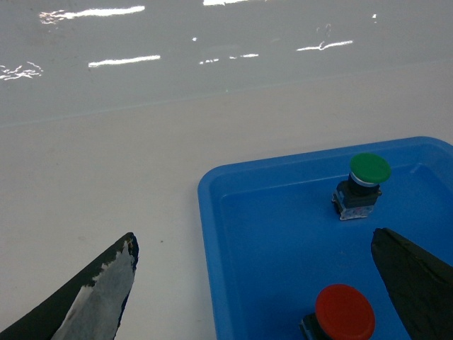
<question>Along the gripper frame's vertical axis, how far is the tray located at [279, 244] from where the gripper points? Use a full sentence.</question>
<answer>According to the wrist camera, the tray located at [279, 244] sits relative to the claw's center line at 147 millimeters down.</answer>
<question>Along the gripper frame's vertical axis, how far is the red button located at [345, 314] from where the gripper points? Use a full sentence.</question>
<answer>According to the wrist camera, the red button located at [345, 314] sits relative to the claw's center line at 103 millimeters down.</answer>
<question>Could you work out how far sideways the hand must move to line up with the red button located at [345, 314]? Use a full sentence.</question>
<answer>The TCP must translate sideways to align with the red button located at [345, 314], by 66 millimeters to the right.</answer>
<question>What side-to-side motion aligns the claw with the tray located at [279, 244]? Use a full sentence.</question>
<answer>Seen from the wrist camera, the tray located at [279, 244] is offset from the fingertips by 43 millimeters to the right.</answer>
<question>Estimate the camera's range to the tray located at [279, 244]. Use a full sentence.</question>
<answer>The distance from the camera to the tray located at [279, 244] is 306 millimeters.</answer>
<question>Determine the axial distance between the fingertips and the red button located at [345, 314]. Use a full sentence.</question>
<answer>Moving straight along its axis, the tool tip reaches the level of the red button located at [345, 314] after 40 millimeters.</answer>
